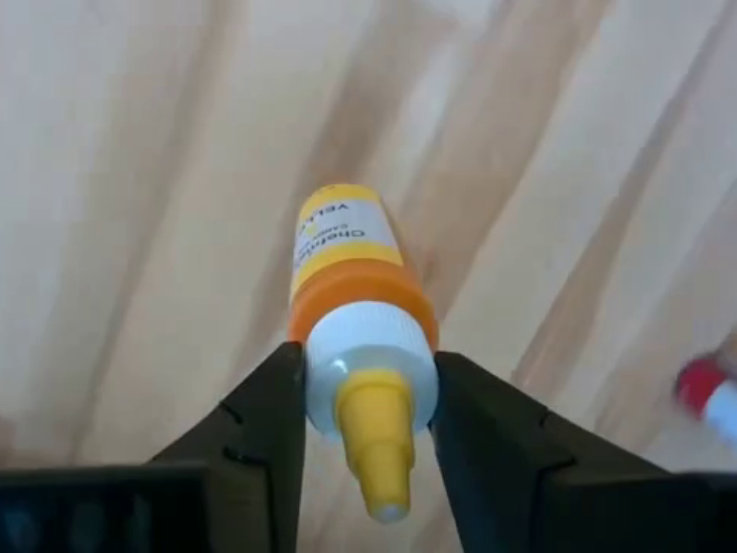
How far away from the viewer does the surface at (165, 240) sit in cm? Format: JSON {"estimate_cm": 21.5}
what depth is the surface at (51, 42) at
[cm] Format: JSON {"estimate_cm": 18.6}
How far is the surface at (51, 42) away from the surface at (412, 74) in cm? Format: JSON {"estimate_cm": 14.5}
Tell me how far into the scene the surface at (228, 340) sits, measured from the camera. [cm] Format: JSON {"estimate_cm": 23.2}
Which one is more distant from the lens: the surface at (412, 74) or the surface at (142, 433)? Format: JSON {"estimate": "surface at (142, 433)"}
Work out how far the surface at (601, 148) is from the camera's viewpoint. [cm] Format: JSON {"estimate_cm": 22.5}
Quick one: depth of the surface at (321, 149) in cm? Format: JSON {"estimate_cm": 21.1}
